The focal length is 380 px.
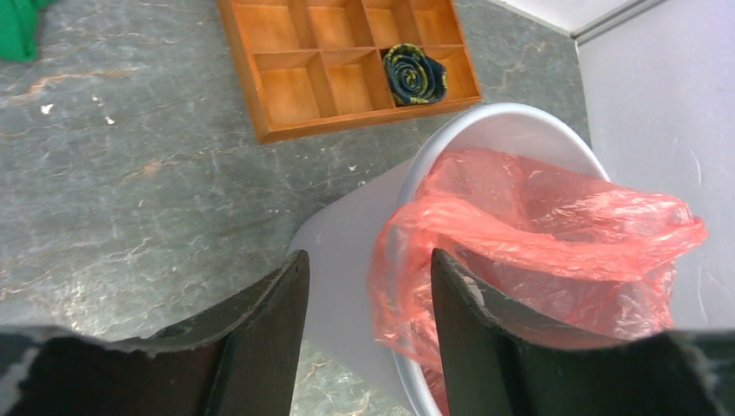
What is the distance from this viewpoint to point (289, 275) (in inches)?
4.51

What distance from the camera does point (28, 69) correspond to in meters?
0.34

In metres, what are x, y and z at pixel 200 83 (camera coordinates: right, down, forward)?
(-0.190, -0.139, 0.410)

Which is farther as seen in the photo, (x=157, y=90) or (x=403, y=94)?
(x=403, y=94)

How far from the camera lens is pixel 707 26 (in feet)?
2.25

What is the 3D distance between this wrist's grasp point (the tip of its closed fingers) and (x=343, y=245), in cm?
14.7

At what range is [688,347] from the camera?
0.03m

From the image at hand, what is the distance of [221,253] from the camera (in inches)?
15.60

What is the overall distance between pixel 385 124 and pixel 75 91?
1.146ft

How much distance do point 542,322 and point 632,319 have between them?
25.1cm

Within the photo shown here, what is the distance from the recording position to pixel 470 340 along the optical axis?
3.50 inches

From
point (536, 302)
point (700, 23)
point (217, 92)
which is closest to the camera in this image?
point (536, 302)

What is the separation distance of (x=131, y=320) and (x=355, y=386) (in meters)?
0.26

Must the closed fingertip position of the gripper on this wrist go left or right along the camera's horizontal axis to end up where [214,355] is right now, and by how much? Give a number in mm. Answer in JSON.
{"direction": "left", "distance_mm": 24}

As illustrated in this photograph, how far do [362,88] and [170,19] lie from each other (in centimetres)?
23.8

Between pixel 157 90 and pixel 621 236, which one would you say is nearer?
pixel 621 236

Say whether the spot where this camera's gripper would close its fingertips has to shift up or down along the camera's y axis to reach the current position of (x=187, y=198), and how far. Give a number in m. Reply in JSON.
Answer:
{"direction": "up", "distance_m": 0.030}

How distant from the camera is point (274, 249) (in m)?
0.43

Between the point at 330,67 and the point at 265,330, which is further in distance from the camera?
the point at 330,67

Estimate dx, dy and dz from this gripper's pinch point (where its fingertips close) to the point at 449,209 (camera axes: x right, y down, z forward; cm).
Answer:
(4.2, -1.9, 5.0)

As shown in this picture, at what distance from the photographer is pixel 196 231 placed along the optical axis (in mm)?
387

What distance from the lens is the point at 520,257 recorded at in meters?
0.21

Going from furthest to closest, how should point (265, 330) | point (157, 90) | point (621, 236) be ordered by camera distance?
point (157, 90) > point (621, 236) > point (265, 330)

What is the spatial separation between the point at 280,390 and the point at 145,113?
375 millimetres

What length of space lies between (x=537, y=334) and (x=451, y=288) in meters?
0.04

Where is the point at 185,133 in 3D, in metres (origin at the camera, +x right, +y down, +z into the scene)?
(-0.199, -0.080, 0.395)

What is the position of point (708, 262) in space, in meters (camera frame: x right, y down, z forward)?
(0.610, 0.096, 0.675)
